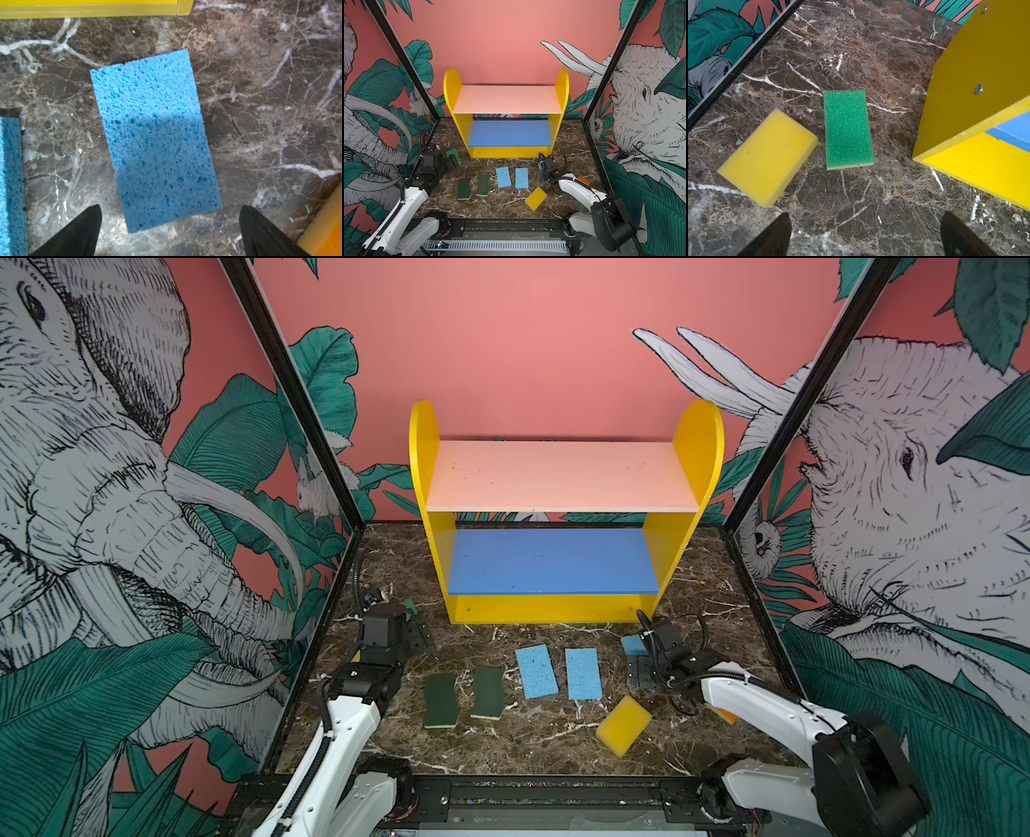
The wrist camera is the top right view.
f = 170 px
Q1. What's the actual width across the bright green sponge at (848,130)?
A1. 66 mm

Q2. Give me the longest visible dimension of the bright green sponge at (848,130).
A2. 116 mm

